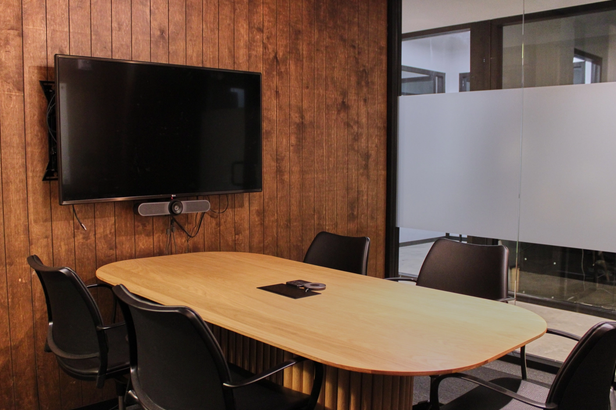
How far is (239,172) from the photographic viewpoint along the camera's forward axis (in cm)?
376

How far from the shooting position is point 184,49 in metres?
3.56

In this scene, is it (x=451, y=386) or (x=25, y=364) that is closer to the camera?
(x=25, y=364)

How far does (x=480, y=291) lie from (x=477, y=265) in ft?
0.50

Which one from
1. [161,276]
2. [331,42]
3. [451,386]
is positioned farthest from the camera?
[331,42]

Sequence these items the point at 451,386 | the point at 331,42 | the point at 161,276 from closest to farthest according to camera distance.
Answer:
1. the point at 161,276
2. the point at 451,386
3. the point at 331,42

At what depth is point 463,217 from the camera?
4367 mm

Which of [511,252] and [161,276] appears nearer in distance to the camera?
[161,276]

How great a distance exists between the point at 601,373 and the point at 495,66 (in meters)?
2.77

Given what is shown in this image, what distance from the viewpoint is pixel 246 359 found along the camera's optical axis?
2.85m

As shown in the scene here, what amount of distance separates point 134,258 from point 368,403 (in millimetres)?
1910

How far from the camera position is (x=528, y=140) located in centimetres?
395

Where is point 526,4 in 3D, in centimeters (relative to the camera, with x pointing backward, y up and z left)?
(-394, 141, -153)

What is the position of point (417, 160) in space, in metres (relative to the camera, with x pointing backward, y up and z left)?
(-4.70, 0.37, -0.92)

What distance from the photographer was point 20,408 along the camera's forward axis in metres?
3.00

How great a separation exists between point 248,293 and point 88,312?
2.28 ft

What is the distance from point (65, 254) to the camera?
313cm

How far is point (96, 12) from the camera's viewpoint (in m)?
3.17

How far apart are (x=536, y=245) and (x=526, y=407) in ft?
6.35

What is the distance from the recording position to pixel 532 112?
12.8 ft

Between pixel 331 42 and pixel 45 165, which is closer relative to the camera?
pixel 45 165

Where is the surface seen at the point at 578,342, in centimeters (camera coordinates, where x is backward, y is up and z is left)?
(-181, -44, -87)

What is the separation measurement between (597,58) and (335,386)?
2.77 m
